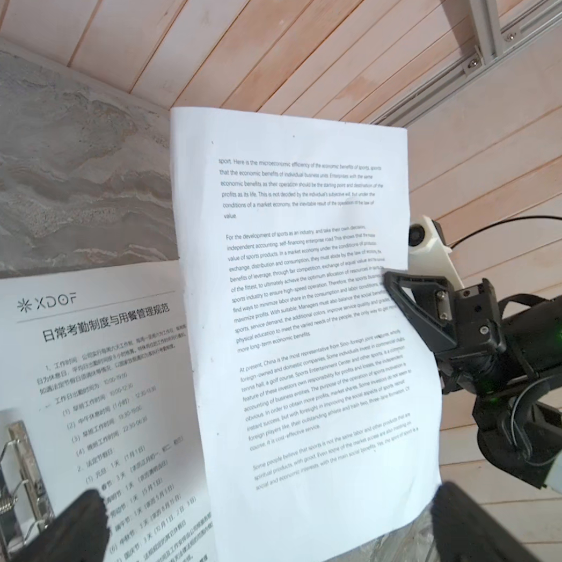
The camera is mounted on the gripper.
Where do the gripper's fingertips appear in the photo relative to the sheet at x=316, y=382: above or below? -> below
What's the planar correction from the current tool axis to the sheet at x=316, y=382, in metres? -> right: 0.037 metres; down: 0.078 metres
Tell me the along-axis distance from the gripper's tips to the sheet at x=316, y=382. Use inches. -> 5.7 inches
